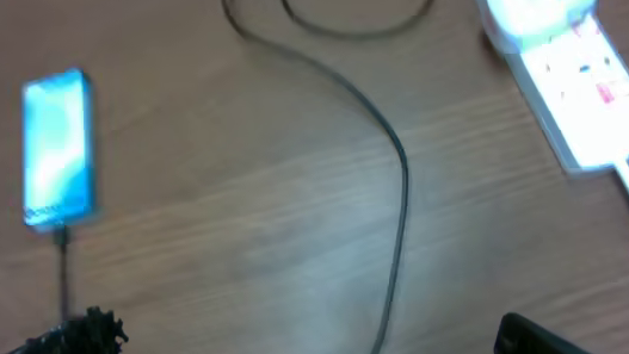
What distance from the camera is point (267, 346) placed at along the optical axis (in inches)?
12.12

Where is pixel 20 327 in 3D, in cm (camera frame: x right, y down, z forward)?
(-27.6, 14.1, 35.3)

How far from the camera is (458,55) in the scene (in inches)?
13.41

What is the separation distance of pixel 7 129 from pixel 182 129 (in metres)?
0.211

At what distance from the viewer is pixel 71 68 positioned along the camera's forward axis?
0.421 m

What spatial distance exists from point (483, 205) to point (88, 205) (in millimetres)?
354

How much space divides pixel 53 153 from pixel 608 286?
1.639 feet

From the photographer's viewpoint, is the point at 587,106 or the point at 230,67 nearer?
the point at 587,106

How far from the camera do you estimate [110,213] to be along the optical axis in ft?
1.199

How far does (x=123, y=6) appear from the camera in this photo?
1.410 feet

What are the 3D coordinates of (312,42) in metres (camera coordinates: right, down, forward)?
(-0.002, -0.128, 0.372)

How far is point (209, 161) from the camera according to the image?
1.180 feet

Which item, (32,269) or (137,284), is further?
(32,269)

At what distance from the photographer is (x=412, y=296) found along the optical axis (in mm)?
298

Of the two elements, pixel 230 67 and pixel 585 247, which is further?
pixel 230 67

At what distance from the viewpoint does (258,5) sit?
1.296 feet

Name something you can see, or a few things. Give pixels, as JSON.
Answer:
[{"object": "cable", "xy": [405, 202]}]

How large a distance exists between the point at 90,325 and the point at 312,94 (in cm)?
29.9
